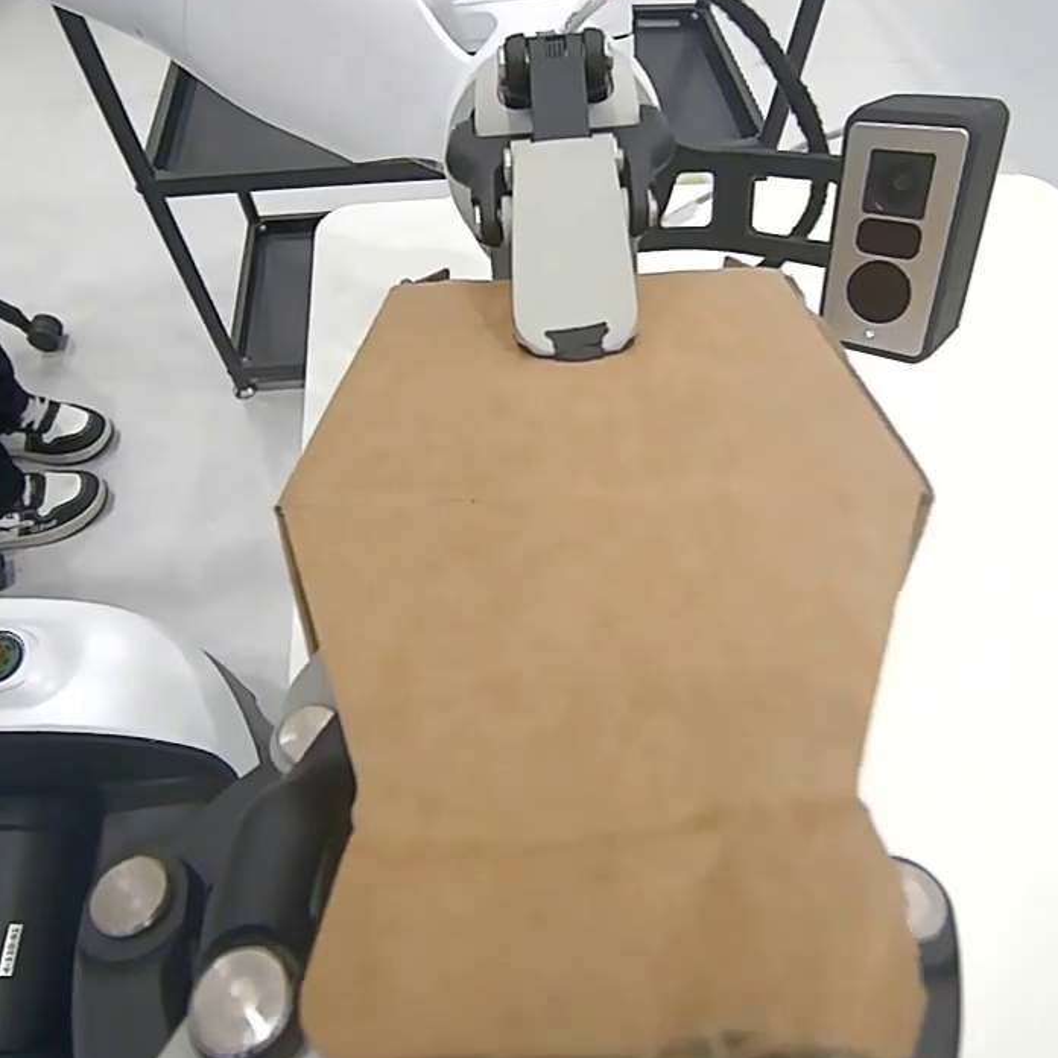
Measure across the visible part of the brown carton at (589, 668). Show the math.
Actual size ~ 5.6 cm
Endpoints: (330, 670), (877, 667)
Size in pixels = sqrt((877 - 330)**2 + (670 - 667)**2) = 547 px
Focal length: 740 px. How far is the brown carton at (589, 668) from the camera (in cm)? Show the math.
Depth = focal length * actual size / size in pixels = 740 * 5.6 / 547 = 7.6 cm
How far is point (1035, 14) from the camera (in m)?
1.876
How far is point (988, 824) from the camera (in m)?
0.339
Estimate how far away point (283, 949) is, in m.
0.059
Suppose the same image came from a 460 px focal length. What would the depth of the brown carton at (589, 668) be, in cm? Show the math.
Depth = focal length * actual size / size in pixels = 460 * 5.6 / 547 = 4.7 cm
